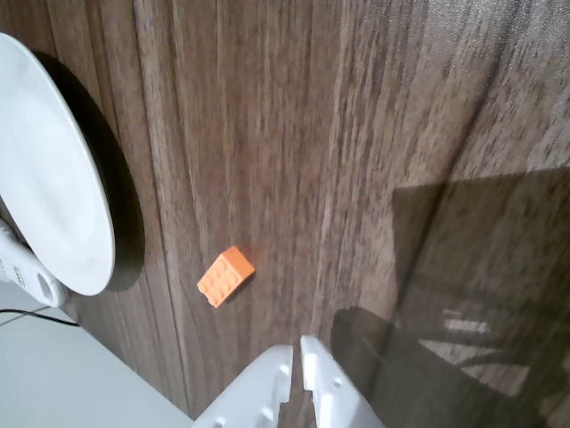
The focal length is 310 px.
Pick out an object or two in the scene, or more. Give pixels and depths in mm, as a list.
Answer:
- plate [49, 189]: 263 mm
- lego block [225, 275]: 158 mm

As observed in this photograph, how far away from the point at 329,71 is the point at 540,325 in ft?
0.335

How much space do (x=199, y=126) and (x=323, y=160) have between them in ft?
0.214

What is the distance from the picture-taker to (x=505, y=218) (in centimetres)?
8.8

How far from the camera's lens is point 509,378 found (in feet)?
0.335

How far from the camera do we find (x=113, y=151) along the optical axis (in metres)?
0.198

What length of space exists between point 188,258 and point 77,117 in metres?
0.125

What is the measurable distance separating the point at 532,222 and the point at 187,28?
142mm

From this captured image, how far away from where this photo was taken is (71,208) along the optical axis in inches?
9.83

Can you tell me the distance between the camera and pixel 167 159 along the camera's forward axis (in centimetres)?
16.8

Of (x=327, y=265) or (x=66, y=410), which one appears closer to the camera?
(x=327, y=265)

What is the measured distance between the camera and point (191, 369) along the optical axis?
245 mm

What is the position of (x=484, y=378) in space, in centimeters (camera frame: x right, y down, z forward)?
(7.8, 5.0, 10.7)

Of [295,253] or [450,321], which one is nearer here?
[450,321]

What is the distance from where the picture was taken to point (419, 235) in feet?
0.340

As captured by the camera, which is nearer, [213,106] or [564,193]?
[564,193]

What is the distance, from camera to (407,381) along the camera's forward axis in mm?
127

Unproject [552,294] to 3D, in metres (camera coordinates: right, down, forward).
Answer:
(0.083, 0.017, 0.087)
